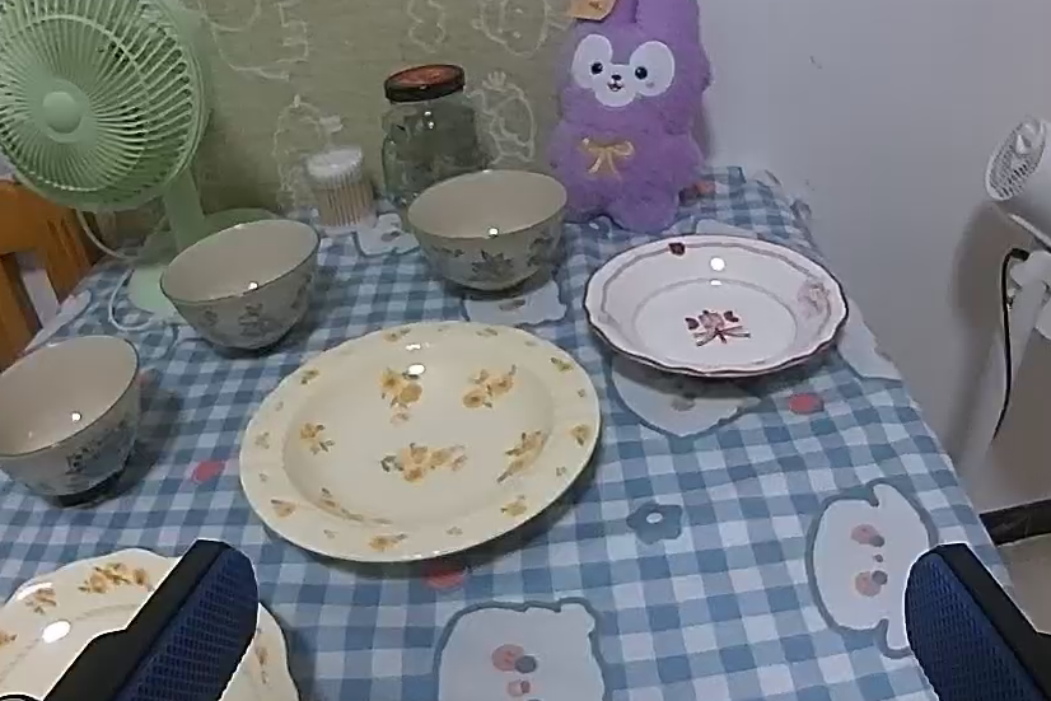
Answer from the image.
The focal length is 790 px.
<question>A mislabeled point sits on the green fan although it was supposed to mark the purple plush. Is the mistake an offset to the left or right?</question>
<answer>left</answer>
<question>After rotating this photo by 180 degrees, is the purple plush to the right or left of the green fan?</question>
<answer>left</answer>
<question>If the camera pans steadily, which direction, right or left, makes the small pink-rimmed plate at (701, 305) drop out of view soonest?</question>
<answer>left</answer>
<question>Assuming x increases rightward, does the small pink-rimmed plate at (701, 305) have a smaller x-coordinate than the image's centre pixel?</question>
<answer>no</answer>
